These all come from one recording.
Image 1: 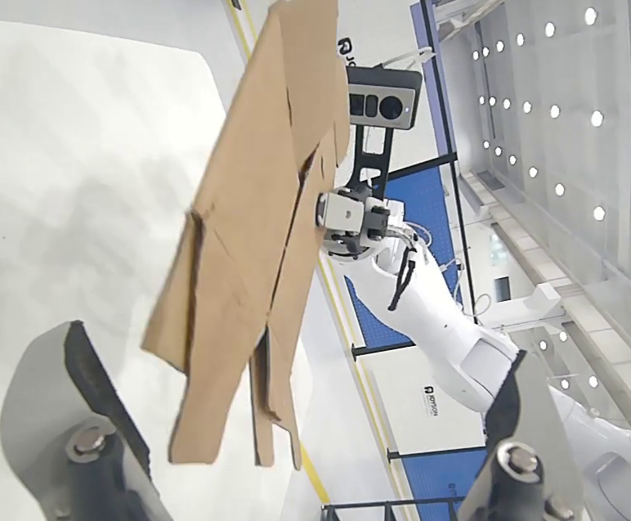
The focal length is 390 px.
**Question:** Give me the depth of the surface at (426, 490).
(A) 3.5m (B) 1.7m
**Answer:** (A) 3.5m

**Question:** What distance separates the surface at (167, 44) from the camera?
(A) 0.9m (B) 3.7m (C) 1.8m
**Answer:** (C) 1.8m

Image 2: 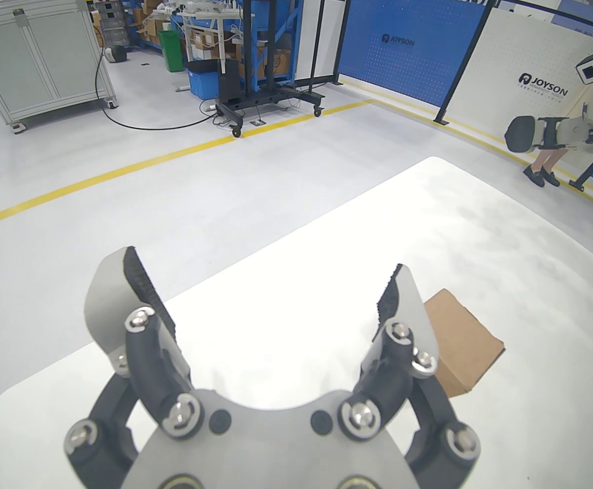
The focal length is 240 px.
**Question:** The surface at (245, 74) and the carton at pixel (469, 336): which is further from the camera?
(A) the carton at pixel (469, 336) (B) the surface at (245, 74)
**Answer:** (B) the surface at (245, 74)

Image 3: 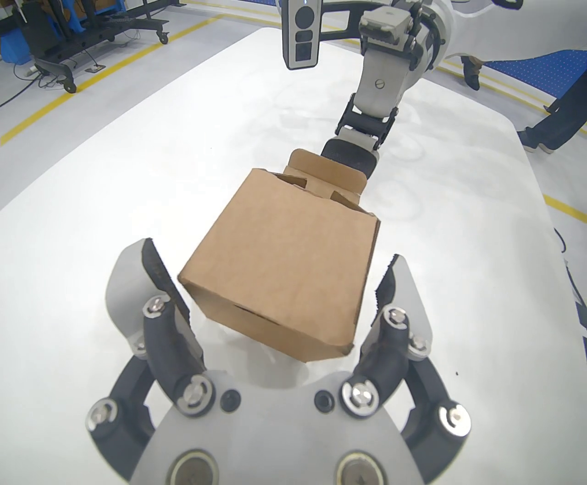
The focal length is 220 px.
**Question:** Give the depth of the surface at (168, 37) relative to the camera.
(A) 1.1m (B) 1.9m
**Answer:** (B) 1.9m

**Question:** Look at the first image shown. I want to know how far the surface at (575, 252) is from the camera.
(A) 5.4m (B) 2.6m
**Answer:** (A) 5.4m

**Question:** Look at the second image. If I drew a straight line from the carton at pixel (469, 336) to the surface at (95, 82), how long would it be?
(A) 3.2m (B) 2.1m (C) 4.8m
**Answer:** (A) 3.2m

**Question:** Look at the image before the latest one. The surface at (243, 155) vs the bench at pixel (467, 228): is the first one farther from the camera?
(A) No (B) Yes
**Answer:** (B) Yes

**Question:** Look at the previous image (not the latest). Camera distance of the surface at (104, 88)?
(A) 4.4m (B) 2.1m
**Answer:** (B) 2.1m

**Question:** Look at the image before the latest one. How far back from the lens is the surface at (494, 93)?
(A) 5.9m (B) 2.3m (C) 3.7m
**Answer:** (B) 2.3m

